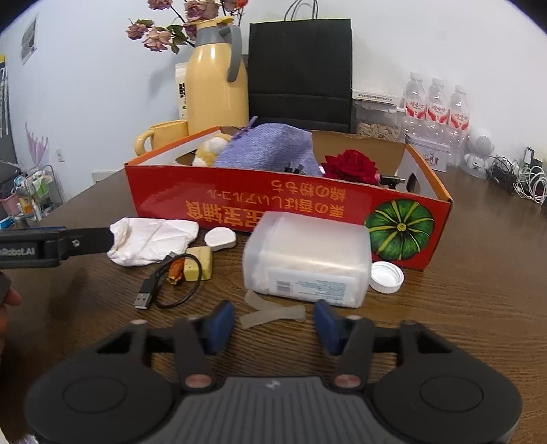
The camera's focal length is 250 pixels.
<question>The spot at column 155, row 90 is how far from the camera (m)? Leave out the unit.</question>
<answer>0.711</answer>
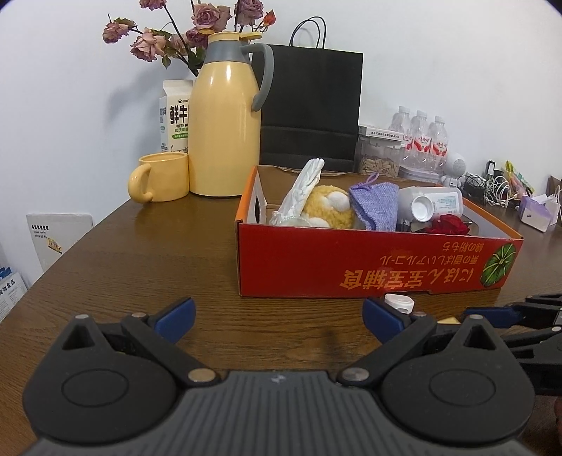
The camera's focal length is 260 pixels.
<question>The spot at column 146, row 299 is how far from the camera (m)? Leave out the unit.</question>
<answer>0.210</answer>
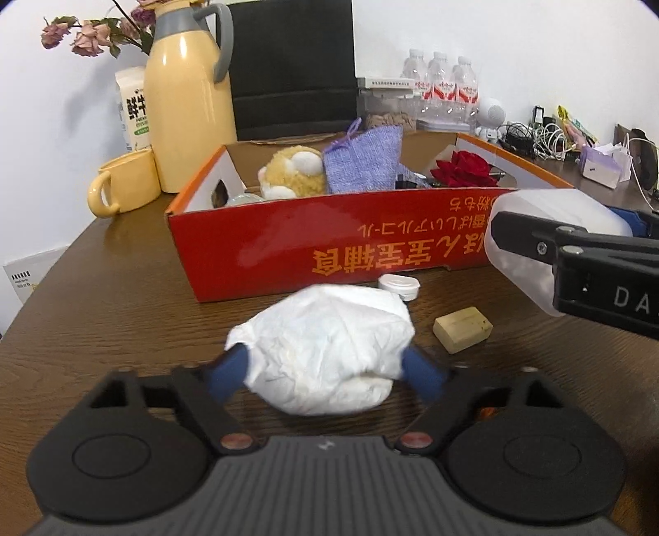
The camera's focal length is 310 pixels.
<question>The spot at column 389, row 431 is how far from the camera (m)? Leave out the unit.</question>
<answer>0.129</answer>
